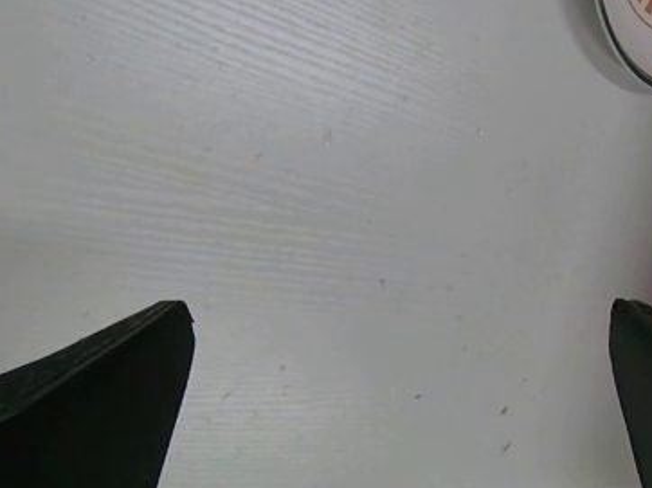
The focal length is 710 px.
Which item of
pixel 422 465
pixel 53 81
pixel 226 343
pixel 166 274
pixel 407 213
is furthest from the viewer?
pixel 422 465

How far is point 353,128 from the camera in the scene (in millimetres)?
325

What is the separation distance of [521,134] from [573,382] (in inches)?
6.87

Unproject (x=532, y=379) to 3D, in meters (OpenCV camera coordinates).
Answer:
(0.127, 0.084, 0.423)

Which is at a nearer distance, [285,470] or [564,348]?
[285,470]

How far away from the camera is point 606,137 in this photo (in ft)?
1.331

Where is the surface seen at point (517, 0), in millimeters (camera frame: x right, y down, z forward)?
(99, -125, 352)

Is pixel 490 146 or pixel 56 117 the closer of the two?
pixel 56 117

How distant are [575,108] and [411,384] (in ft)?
0.594

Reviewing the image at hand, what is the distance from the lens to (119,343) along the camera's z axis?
123mm

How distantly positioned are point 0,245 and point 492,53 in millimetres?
238

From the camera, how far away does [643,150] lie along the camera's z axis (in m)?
0.425

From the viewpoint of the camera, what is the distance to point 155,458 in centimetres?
13.8

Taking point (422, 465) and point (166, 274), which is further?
point (422, 465)

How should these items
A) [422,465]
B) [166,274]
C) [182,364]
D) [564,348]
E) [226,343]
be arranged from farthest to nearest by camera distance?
[564,348]
[422,465]
[226,343]
[166,274]
[182,364]

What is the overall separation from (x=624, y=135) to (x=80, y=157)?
0.307 m

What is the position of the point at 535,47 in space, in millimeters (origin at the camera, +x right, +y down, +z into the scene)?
(112, -105, 364)

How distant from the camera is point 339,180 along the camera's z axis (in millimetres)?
327

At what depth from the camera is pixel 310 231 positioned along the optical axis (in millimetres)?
326

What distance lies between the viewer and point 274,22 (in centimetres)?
29.6

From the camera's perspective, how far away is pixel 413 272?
36.1 cm

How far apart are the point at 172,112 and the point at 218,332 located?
0.316ft

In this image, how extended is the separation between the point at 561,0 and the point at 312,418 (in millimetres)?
255
